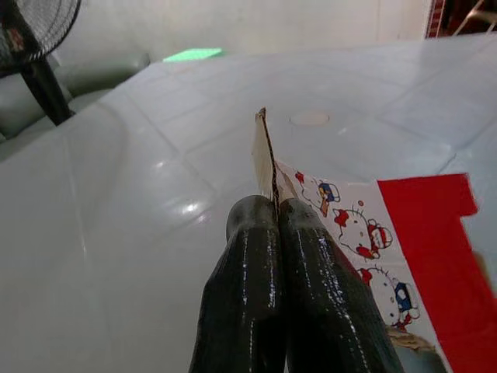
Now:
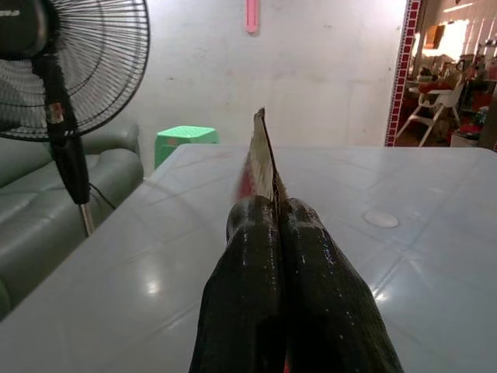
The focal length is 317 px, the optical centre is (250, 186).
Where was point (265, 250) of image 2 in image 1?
on the gripper
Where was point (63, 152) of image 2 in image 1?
[34, 81]
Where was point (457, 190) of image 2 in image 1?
[414, 84]
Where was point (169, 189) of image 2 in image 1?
[113, 106]
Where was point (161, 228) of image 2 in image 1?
[82, 139]
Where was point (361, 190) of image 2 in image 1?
[304, 92]
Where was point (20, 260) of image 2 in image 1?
hidden
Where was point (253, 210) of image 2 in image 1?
on the gripper
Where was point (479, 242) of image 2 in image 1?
[389, 133]
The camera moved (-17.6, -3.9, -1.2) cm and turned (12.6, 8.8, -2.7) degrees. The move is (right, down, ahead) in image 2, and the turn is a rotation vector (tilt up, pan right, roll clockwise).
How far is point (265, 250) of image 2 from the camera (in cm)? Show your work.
Same point in image 1: it moves with the camera, so can't triangulate
Depth ≈ 6.7 cm
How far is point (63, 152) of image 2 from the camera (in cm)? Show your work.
Same point in image 1: (34, 81)
Lens distortion: small
Without the rotation = (34, 81) rotated by (-12.6, -8.8, 2.7) degrees = (-27, 134)
Disparity in x = -27 - 63 = -90 px
Pixels from centre = -27 - 250 = -277 px
Depth = (focal length · move right - pixels from centre · move ahead) / disparity = (317 · (-17.6) - (-277) · (-1.2)) / (-90) = (-5579.2 - 332.4) / (-90) = -5911.6 / (-90) = 65.7 cm
